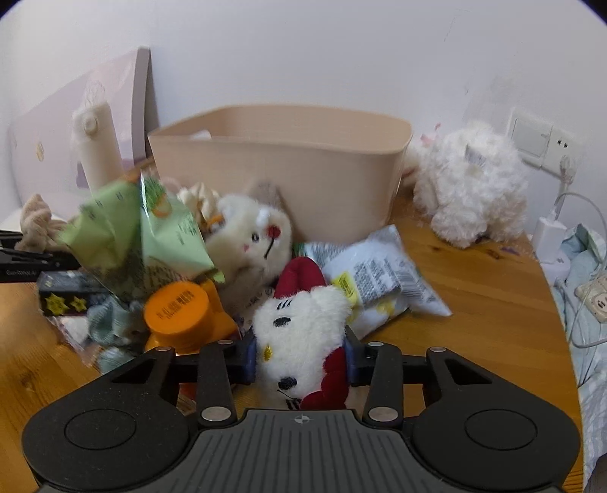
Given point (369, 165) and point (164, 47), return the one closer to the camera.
point (369, 165)
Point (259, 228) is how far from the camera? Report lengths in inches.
8.0 inches
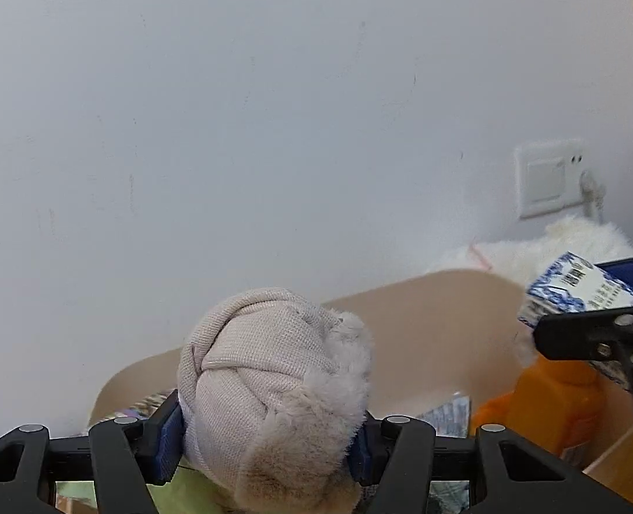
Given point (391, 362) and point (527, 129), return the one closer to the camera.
point (391, 362)
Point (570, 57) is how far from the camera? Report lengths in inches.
18.7 inches
